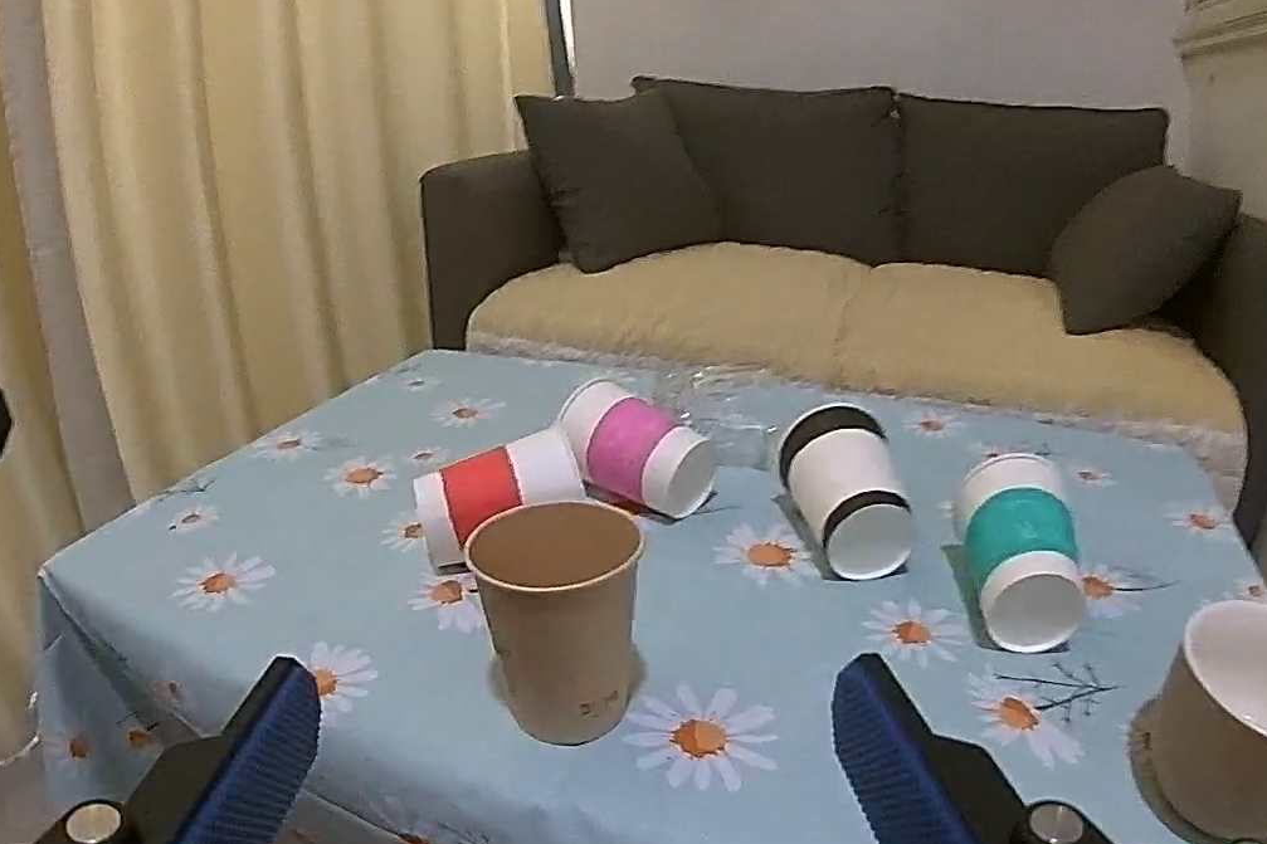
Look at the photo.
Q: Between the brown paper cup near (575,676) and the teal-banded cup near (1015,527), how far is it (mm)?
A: Approx. 234 mm
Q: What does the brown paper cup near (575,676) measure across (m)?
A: Approx. 0.056 m
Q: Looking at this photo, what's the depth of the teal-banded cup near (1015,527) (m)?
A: Approx. 0.344 m
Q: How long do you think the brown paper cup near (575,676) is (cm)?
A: Approx. 10.4 cm
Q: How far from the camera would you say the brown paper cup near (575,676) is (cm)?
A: Approx. 30.1 cm
